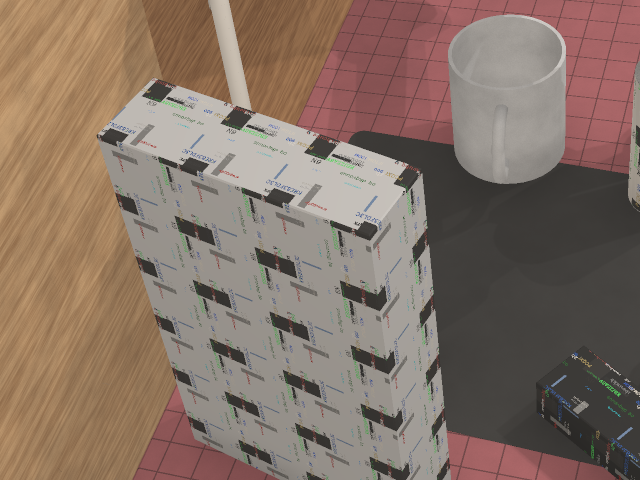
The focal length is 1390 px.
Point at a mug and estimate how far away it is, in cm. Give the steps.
Position in the image: (509, 116)
Edges: (507, 15), (507, 183)
Size in pixels = 183 - 15 = 168 px
Actual size ≈ 13.5 cm
Depth = focal length × actual size / size in pixels = 1390 × 13.5 / 168 = 111.7 cm
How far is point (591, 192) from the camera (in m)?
1.111
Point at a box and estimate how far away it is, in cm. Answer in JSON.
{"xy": [284, 287], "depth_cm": 78.0}
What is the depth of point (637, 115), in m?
1.022
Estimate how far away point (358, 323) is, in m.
0.763
